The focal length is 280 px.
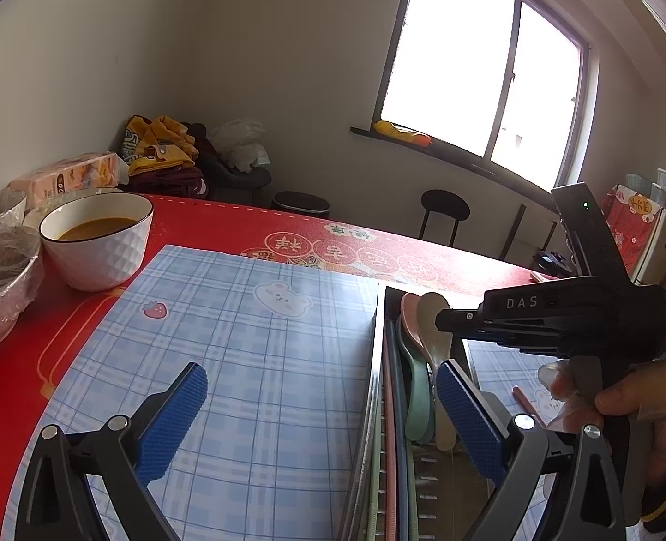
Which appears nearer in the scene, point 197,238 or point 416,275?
point 197,238

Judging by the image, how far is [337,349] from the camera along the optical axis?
10.19 inches

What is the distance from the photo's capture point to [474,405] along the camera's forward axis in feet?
0.249

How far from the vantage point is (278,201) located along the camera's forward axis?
105.2 centimetres

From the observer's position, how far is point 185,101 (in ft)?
3.139

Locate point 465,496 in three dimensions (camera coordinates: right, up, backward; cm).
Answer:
(10.1, -16.3, -14.2)

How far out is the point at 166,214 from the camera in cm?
43.2

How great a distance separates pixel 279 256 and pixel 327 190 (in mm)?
897

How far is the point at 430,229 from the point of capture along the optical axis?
1.318m

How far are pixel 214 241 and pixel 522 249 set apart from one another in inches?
67.33

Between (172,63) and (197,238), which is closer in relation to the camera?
(197,238)

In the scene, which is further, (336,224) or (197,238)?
(336,224)

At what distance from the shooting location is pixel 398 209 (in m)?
1.290

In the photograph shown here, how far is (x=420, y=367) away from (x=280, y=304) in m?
0.156

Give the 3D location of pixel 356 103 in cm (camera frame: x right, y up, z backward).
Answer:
(10.7, 71.4, -106.2)

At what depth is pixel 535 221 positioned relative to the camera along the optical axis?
4.514 ft

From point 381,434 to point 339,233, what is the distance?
37.9cm

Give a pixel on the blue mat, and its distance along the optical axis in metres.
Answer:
(239, 344), 0.234 metres
